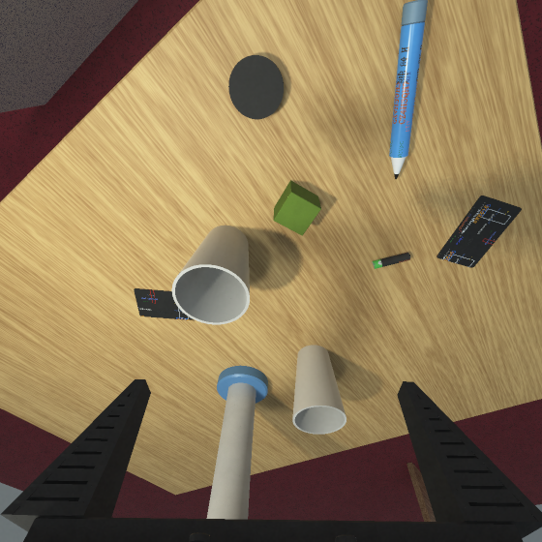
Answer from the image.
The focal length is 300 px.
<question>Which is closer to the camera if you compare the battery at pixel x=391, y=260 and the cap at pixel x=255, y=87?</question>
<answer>the cap</answer>
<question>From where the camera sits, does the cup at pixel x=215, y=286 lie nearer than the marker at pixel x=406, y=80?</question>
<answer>no</answer>
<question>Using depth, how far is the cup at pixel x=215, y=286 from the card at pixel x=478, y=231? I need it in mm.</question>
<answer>~319 mm</answer>
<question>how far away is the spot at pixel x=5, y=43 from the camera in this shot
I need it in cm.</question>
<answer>~70.0 cm</answer>
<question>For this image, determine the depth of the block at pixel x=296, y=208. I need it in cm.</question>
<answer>~31.2 cm</answer>
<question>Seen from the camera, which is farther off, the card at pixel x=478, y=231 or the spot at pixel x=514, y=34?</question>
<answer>the card at pixel x=478, y=231</answer>
